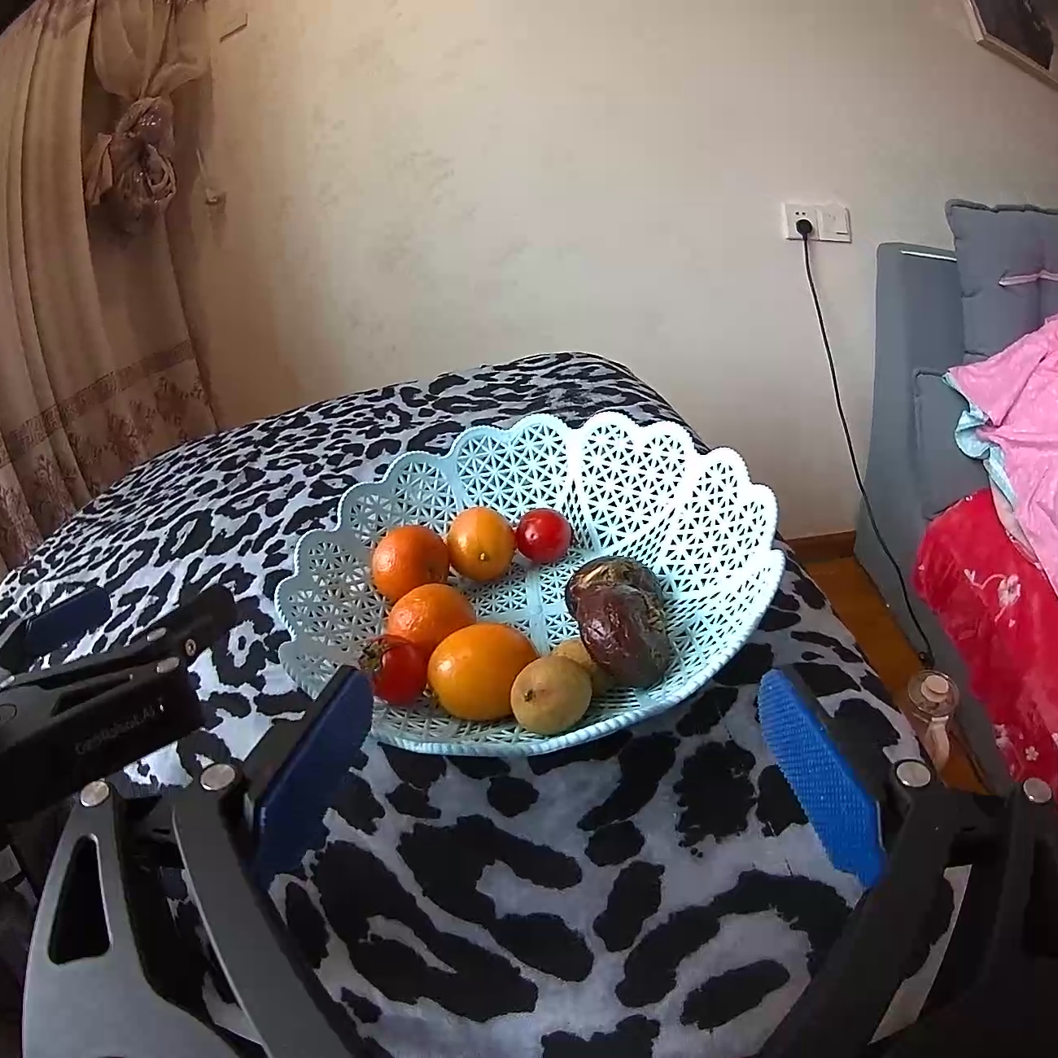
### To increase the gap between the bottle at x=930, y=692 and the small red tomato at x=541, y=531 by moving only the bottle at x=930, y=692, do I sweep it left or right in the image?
right

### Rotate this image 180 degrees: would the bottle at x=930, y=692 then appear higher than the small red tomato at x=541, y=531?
yes

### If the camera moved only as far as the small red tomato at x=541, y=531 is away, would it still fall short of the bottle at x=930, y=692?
yes

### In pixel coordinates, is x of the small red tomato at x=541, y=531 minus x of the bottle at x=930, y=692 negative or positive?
negative

